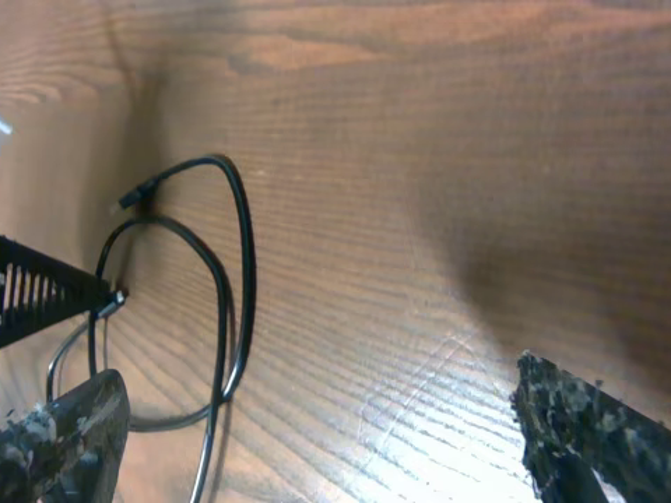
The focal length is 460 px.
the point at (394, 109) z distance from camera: 7 inches
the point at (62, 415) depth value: 3 inches
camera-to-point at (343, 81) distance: 8 inches
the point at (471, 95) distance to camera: 6 inches
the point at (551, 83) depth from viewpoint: 6 inches
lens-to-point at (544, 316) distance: 5 inches
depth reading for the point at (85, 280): 10 inches
